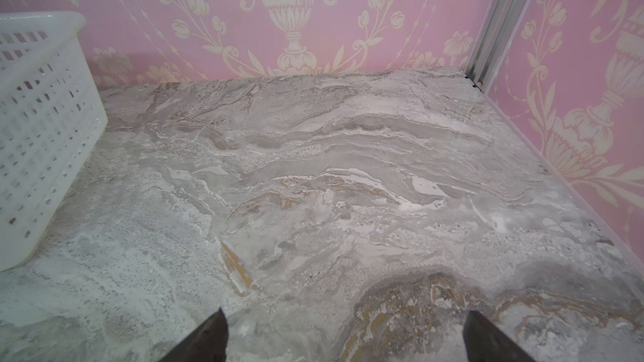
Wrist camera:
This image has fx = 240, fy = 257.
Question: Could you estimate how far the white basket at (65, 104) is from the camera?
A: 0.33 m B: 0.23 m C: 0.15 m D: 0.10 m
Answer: B

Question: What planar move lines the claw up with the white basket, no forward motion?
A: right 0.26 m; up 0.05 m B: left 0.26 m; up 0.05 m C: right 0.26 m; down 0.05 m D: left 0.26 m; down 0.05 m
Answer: B

